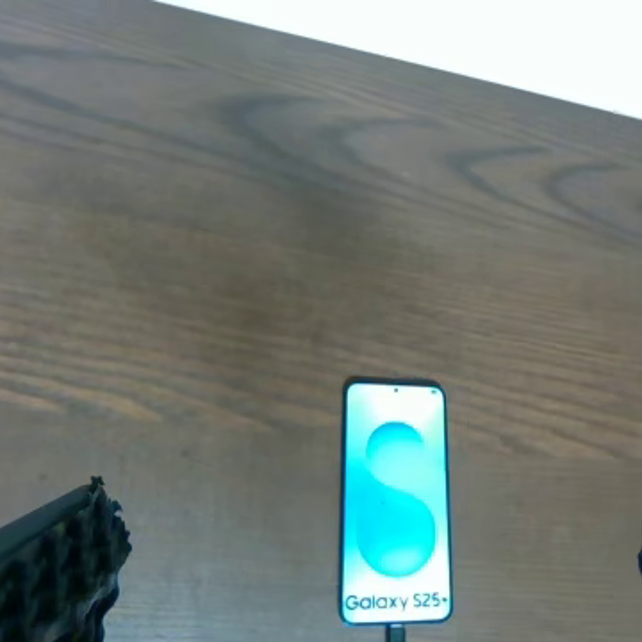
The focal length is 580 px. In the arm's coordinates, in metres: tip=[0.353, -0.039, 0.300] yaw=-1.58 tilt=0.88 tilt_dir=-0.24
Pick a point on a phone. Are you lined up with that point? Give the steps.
Phone: at (395, 589)
Spot straight below the gripper: (258, 548)
Error right in the picture ≈ 0.089 m
Error up in the picture ≈ -0.024 m
Picture right, in the arm's axes = (cos(yaw), sin(yaw)) = (cos(-1.58), sin(-1.58)) = (-0.009, -1.000)
Picture up, in the arm's axes = (-sin(yaw), cos(yaw)) = (1.000, -0.009)
Move = error right · picture right + error up · picture up = 0.089 · (-0.009, -1.000) + (-0.024) · (1.000, -0.009) = (-0.025, -0.089) m
Target = tip + move = (0.353, -0.039) + (-0.025, -0.089) = (0.328, -0.128) m
Length of the move = √((-0.025)² + (-0.089)²) = 0.092 m
Lined up (within 0.02 m)? 0.092 ≥ 0.02, so no
